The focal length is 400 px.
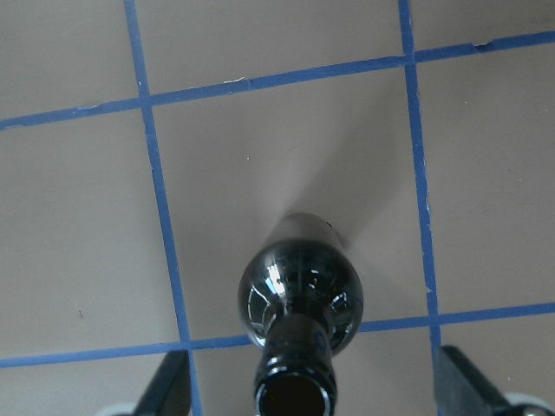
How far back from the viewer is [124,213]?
38.7 centimetres

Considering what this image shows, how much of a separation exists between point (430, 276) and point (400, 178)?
0.095m

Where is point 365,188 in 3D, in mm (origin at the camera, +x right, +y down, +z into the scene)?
(76, -15, 367)

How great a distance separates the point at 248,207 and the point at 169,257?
0.093 meters

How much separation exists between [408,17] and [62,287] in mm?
415

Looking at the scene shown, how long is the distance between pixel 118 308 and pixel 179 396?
0.990 feet

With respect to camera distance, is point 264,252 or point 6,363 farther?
point 6,363

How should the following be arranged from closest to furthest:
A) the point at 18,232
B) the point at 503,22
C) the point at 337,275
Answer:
the point at 337,275 < the point at 503,22 < the point at 18,232

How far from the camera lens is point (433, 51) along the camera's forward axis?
13.72 inches

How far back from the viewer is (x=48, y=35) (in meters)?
0.372

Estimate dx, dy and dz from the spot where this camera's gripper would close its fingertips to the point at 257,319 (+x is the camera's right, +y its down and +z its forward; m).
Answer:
(-0.024, 0.000, 0.053)

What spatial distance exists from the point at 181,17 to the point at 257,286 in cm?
26.9

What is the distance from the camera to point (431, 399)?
387 mm

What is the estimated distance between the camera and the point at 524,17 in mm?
340

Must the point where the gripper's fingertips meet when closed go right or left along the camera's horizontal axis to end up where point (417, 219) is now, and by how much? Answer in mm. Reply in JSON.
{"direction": "right", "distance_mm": 113}

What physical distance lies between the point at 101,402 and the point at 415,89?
0.437 meters

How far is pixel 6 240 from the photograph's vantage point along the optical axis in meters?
0.400

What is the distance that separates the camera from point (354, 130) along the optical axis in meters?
0.362

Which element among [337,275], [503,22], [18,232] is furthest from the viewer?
[18,232]

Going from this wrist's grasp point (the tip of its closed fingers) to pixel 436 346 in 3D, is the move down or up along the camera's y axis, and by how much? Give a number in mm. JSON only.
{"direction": "down", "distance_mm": 74}

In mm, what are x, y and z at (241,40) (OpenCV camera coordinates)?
(-37, -148, 359)

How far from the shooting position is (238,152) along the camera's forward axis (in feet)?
1.220

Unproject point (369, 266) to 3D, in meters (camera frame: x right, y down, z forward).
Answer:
(0.082, 0.057, 0.376)

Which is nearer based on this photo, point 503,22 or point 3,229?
point 503,22

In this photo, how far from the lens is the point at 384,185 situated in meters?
0.366

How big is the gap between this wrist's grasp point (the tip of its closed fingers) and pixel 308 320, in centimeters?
1.6

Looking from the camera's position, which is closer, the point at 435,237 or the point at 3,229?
the point at 435,237
